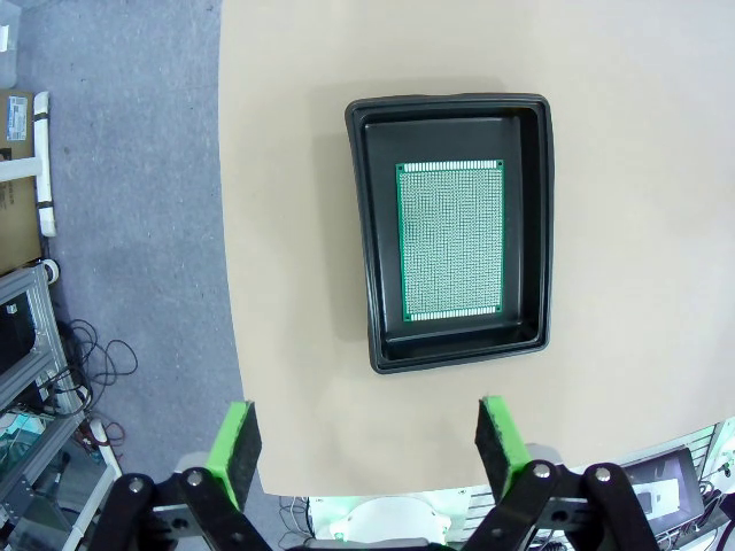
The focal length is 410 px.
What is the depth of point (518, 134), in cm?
27.7
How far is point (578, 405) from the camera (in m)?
0.360
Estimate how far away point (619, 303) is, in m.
0.328
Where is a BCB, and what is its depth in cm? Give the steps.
Location: (449, 240)
Endpoints: (449, 161), (454, 317)
Apparent size = sqrt((454 - 449)**2 + (317 - 161)**2) = 156 px
Physical size ~ 11.9 cm
Distance from the camera = focal length * physical size / apparent size = 410 * 11.9 / 156 = 31.3 cm
